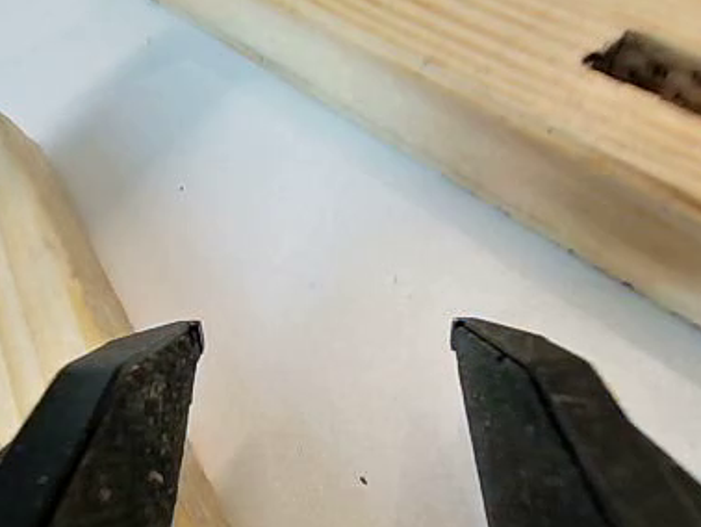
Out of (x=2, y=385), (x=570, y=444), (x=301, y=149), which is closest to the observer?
(x=570, y=444)

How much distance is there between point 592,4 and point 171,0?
137 mm

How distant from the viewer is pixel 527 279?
13.0 cm

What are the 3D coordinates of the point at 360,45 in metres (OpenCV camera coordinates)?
(0.002, -0.053, 0.142)

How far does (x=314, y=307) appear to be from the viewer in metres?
0.132

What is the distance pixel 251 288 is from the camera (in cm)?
13.7

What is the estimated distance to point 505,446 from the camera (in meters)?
0.077

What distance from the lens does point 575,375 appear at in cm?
7.2

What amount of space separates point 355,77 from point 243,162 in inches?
1.52

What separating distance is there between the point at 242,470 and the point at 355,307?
44mm

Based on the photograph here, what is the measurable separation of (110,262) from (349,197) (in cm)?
6.7

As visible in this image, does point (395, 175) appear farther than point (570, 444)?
Yes

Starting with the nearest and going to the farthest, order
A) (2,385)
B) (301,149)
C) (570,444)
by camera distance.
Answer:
(570,444) < (2,385) < (301,149)

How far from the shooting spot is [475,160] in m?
0.138

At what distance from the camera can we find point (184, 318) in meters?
0.136

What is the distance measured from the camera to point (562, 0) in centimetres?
13.8

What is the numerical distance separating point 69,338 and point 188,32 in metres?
0.128

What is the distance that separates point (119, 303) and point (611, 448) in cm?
11.8

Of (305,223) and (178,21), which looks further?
(178,21)

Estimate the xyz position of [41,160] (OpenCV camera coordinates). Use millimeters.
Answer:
(-95, -32, 168)

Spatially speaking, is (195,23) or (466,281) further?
(195,23)

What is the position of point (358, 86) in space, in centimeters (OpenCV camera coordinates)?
(0.2, -4.7, 15.2)

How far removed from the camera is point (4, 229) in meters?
0.138
